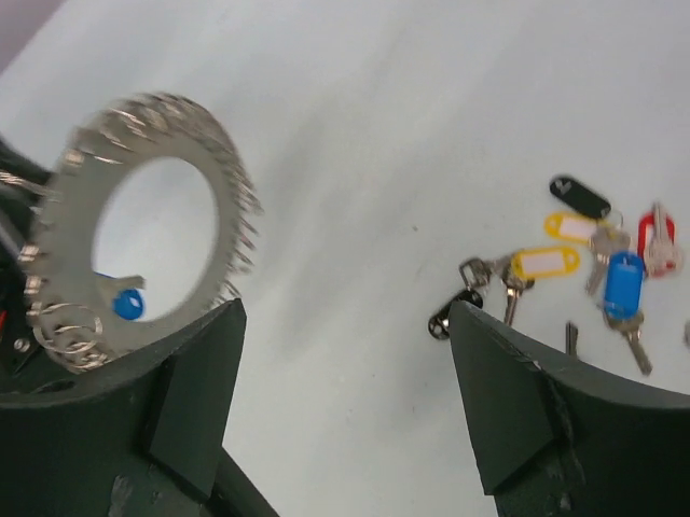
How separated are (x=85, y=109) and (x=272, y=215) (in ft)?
0.959

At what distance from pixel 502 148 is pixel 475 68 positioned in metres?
0.082

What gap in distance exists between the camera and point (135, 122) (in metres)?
0.180

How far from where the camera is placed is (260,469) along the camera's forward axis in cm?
34.5

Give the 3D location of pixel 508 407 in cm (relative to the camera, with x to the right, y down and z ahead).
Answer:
(3.6, 3.3, 9.4)

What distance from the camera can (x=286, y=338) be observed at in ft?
1.194

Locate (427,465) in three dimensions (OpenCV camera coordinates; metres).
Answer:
(0.058, 0.152, 0.312)

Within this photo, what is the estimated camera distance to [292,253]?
380mm

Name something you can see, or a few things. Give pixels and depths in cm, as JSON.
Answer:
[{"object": "blue tag", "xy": [127, 305], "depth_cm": 20.4}]

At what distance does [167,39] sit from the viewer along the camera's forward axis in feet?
1.581

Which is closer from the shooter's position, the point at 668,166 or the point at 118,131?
the point at 118,131

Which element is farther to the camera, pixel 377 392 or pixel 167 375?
pixel 377 392

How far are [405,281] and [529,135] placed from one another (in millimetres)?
160

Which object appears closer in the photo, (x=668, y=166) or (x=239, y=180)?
(x=239, y=180)

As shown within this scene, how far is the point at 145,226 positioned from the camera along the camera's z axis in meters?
0.431

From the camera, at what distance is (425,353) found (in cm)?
33.0

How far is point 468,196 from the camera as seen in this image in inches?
13.76

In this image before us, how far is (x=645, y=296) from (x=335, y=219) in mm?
245
